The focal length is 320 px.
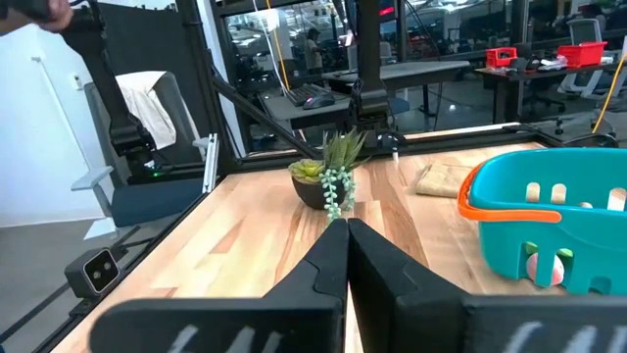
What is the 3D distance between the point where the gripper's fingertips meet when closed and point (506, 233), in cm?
25.5

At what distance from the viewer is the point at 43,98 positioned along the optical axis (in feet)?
8.55

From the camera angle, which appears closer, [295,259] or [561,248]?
[561,248]

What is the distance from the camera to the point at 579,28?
2.54 m

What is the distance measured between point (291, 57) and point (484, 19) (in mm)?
2155

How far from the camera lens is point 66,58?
2642 millimetres

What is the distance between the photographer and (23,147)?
279.3cm

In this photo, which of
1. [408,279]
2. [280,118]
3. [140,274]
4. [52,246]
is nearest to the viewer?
[408,279]

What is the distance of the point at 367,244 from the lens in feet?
0.27

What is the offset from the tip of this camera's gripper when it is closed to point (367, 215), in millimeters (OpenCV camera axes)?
(65, 42, 400)

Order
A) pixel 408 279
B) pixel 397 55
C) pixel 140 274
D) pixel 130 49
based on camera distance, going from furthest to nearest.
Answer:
pixel 130 49, pixel 397 55, pixel 140 274, pixel 408 279

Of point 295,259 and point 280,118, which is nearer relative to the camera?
point 295,259

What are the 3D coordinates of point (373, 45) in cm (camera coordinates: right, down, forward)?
(10.8, -26.6, 64.1)

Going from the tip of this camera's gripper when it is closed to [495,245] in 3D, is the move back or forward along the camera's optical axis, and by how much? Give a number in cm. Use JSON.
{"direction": "forward", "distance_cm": 20.9}

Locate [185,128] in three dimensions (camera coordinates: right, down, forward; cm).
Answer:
(-83.4, -30.0, 196.2)

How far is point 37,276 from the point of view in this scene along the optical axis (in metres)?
2.22

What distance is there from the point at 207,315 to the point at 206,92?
776 mm

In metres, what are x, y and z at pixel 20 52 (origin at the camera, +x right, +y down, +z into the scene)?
(-2.345, -0.974, 2.464)

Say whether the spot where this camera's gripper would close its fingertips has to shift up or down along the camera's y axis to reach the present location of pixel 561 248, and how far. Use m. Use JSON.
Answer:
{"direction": "down", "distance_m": 0.043}

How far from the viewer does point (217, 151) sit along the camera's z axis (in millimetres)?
769

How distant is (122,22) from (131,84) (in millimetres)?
1655

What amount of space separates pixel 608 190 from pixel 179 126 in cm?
200.6

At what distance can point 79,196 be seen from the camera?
2.99 meters

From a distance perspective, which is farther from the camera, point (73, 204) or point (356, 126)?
point (73, 204)

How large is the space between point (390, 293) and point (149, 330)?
0.04 meters

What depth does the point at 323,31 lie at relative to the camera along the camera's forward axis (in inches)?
141.94

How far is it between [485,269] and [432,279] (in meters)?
0.34
